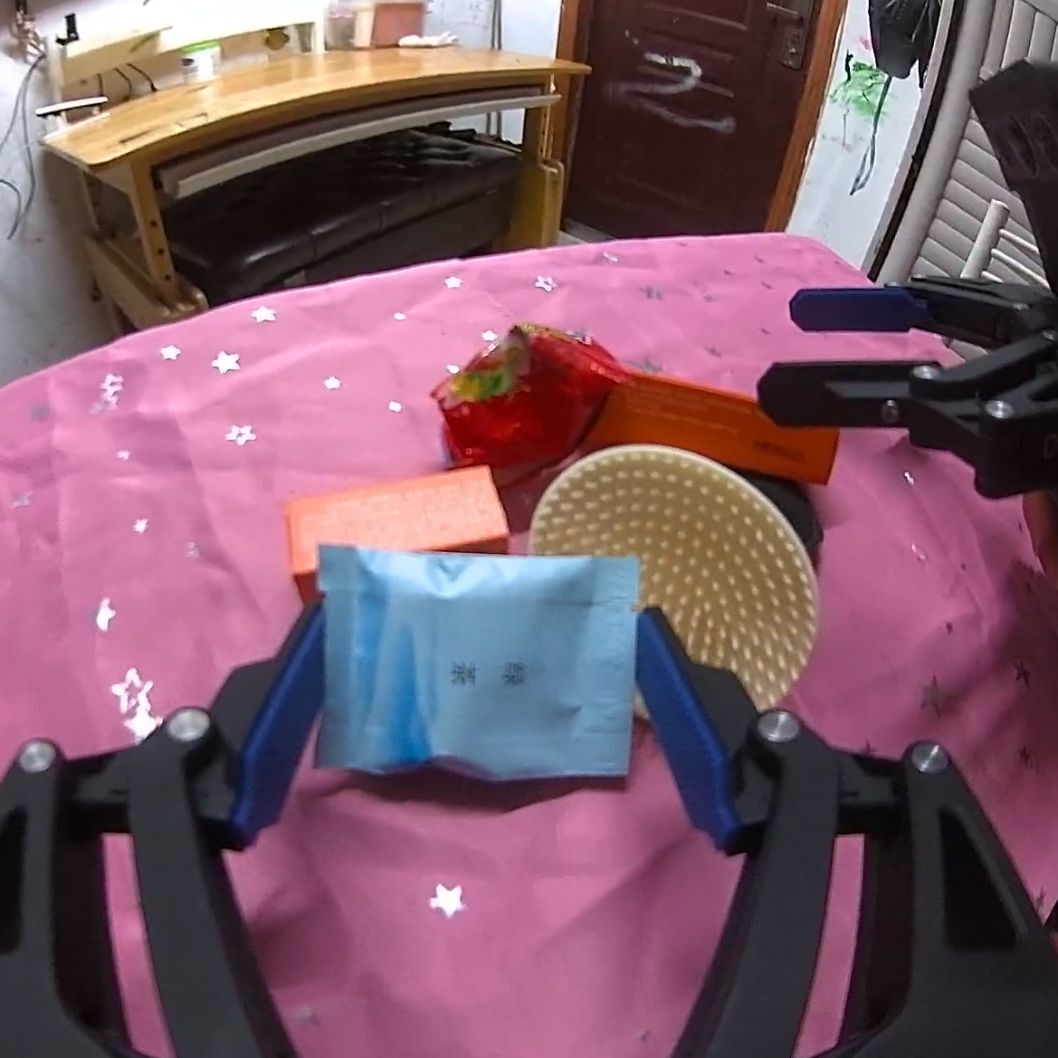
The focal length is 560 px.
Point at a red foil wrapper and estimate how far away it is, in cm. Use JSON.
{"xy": [527, 400], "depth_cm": 15.4}
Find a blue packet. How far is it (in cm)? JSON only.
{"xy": [486, 665], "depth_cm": 11.2}
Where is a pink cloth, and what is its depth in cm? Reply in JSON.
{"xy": [220, 437], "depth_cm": 18.1}
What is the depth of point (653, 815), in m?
0.111
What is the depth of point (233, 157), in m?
0.672
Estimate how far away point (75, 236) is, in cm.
98.4
